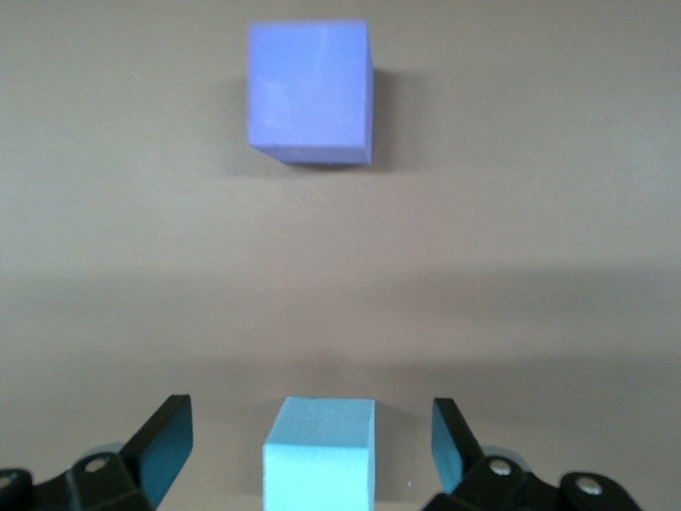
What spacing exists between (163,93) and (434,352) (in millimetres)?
249

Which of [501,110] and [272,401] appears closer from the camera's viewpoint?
[501,110]

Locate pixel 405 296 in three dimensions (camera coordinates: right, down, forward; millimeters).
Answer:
(41, 26, 268)

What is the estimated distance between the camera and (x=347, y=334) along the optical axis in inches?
10.79

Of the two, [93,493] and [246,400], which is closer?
[93,493]

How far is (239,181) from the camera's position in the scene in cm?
27.3

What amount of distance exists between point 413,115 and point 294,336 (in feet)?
0.536

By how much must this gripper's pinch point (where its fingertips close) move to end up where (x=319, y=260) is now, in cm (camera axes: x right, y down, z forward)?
(-0.5, -5.8, 10.8)

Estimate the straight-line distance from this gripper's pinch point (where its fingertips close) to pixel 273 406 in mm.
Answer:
133

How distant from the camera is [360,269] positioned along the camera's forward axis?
26.9 cm

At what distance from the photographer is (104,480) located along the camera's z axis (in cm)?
10.0

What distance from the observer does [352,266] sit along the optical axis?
0.885 ft

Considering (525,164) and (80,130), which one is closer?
(525,164)

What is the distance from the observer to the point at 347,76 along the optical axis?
7.91 inches

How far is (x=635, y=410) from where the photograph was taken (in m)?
0.258

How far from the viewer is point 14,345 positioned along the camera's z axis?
0.987 feet

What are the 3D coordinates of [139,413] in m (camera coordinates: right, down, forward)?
(-0.147, 0.113, 0.295)

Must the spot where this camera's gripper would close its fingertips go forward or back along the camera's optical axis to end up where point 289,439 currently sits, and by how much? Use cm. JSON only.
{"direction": "forward", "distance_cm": 6.7}

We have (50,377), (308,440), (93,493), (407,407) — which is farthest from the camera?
(50,377)

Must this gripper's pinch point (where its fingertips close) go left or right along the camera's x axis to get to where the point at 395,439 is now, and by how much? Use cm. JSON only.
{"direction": "right", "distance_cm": 4.6}

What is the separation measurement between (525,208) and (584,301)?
70 mm

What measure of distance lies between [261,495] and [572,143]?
313 mm

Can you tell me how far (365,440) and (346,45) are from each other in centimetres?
20.7

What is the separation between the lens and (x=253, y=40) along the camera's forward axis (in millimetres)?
205

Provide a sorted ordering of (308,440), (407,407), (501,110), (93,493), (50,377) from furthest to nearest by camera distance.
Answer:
1. (50,377)
2. (407,407)
3. (501,110)
4. (308,440)
5. (93,493)

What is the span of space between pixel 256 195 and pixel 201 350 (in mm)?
115

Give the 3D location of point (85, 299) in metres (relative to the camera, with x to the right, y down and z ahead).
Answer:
(-0.184, 0.030, 0.292)
